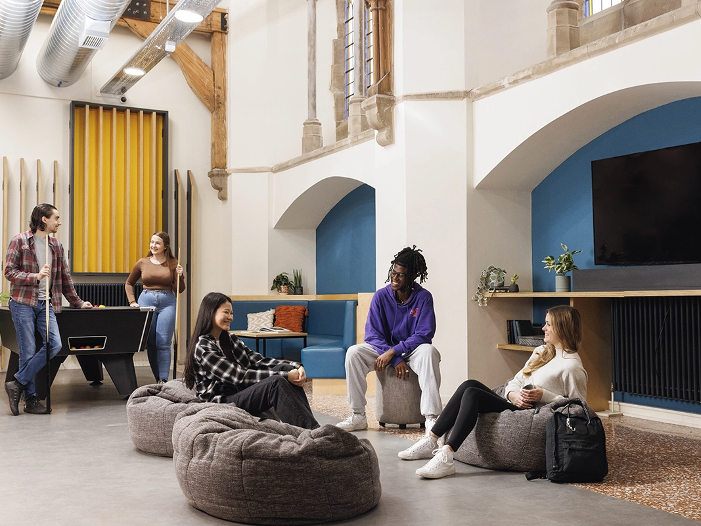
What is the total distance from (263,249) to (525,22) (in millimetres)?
4609

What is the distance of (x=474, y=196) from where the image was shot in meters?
6.69

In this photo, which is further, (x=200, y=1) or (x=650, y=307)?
(x=200, y=1)

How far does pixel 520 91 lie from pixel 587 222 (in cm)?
126

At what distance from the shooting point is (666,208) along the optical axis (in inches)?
217

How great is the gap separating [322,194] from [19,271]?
168 inches

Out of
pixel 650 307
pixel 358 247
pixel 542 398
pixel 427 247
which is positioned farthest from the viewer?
pixel 358 247

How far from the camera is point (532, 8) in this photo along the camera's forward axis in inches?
277

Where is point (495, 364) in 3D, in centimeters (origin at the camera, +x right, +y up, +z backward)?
(132, -92, -672)

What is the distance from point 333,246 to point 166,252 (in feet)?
9.99

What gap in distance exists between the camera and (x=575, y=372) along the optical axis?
3.80m

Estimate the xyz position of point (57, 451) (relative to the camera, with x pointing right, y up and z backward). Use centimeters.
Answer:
(-170, -109, -438)

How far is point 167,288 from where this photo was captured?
7.13m

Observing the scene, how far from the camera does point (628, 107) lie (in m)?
5.68

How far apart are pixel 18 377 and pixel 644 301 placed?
483 centimetres

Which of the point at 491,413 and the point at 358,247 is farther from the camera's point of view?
the point at 358,247

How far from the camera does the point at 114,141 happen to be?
32.0 ft

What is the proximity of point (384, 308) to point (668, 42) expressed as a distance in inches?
103

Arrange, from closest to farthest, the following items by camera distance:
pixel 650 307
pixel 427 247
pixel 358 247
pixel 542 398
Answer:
1. pixel 542 398
2. pixel 650 307
3. pixel 427 247
4. pixel 358 247

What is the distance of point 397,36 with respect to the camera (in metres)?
6.93

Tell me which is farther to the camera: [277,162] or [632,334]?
[277,162]

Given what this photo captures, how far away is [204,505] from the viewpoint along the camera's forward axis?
3.02 m

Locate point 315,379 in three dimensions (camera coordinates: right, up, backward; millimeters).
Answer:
(-336, -1123, -7228)
